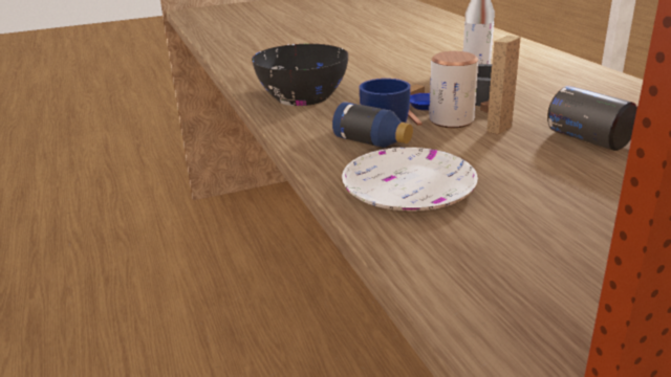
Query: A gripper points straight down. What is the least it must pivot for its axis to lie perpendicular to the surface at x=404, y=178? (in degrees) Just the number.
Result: 0
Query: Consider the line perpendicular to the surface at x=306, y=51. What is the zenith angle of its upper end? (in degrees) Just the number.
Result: 78
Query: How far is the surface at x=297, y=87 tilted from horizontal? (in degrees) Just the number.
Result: 67
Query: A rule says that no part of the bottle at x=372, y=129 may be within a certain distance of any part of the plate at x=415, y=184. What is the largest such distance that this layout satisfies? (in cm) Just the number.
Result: 1.2
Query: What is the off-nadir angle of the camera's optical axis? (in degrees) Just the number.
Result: 62
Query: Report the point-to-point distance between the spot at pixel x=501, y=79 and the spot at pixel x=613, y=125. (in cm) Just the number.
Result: 17.4
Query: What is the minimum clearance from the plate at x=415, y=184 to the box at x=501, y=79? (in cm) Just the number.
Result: 13.7
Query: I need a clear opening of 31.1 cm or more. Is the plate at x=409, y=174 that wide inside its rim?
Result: No
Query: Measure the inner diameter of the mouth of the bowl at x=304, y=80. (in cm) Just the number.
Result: 17.5
